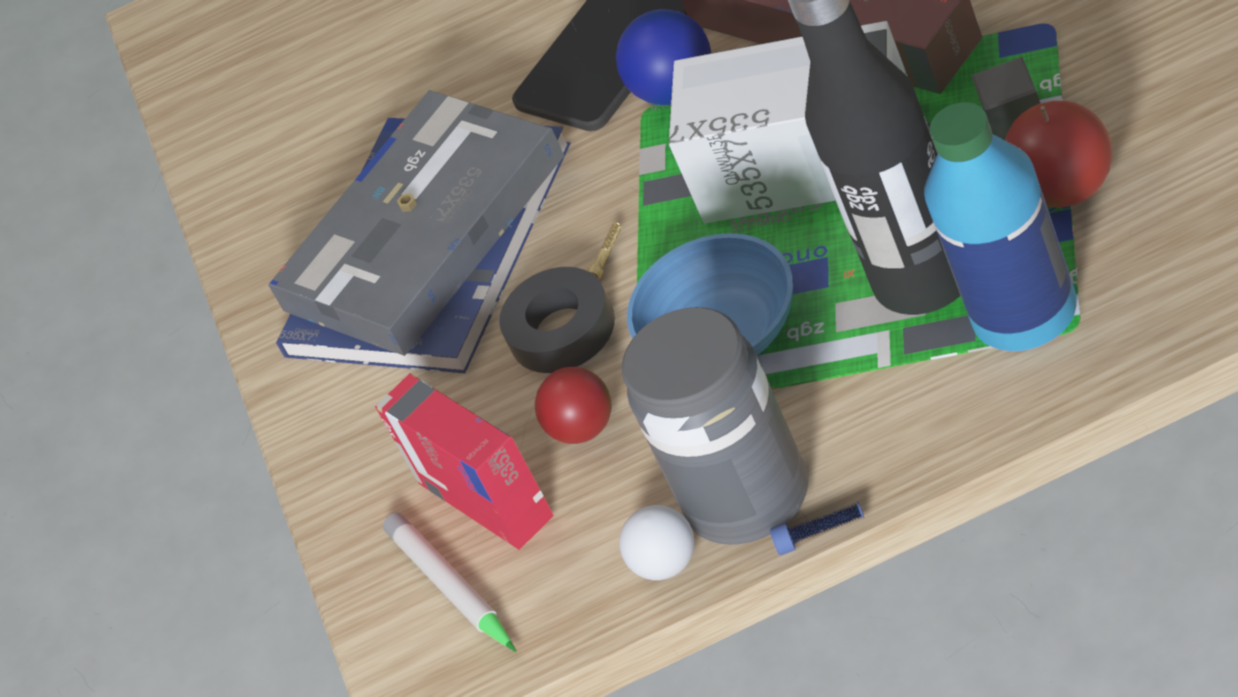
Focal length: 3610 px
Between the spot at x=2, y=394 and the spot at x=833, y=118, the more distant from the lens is the spot at x=2, y=394.
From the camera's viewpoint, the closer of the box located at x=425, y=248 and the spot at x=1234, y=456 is the box located at x=425, y=248.
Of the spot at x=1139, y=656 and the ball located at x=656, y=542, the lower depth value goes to the ball located at x=656, y=542.
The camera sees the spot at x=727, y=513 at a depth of 1.90 m.
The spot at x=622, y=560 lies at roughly 1.94 m from the camera.
